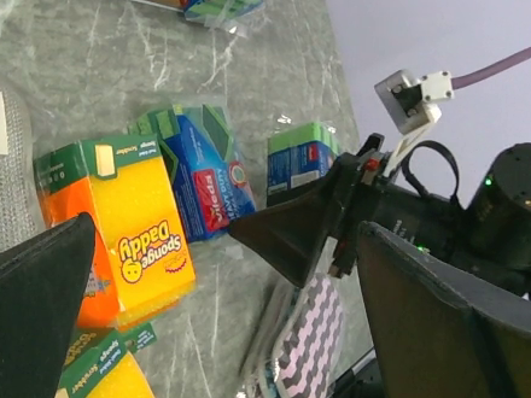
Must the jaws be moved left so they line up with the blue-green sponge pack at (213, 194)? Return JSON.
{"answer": true}

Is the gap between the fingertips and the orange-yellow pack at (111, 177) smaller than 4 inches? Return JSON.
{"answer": false}

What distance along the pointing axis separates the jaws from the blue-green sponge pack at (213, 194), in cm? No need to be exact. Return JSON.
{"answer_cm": 16}

